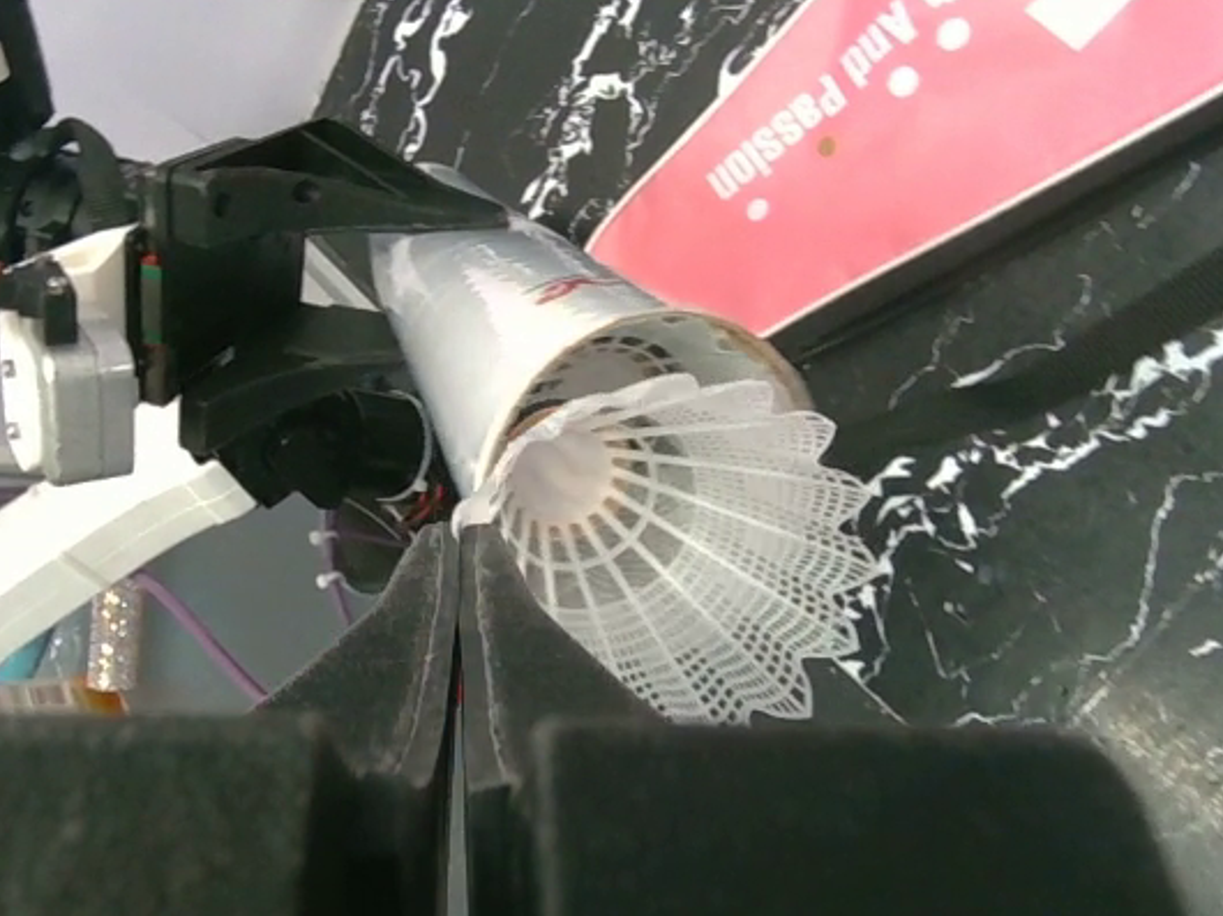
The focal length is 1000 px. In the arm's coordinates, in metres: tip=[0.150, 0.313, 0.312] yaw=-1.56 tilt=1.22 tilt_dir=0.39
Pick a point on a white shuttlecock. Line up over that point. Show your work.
White shuttlecock: pixel (663, 501)
Where the gripper would land: (724, 570)
Offset right in the image ≈ -0.009 m
Offset up in the image ≈ 0.013 m
Image right, in the arm's axes = (cos(yaw), sin(yaw)) = (cos(-1.56), sin(-1.56)) = (0.011, -1.000)
Image up, in the arm's axes = (-sin(yaw), cos(yaw)) = (1.000, 0.011)
Move = offset right · image right + offset up · image up = -0.009 · (0.011, -1.000) + 0.013 · (1.000, 0.011) = (0.013, 0.009) m
Target = tip + move = (0.150, 0.313) + (0.013, 0.009) = (0.163, 0.322) m
Distance to move = √(0.013² + 0.009²) = 0.016 m
Lined up already (within 0.02 m)? 0.016 < 0.02, so yes
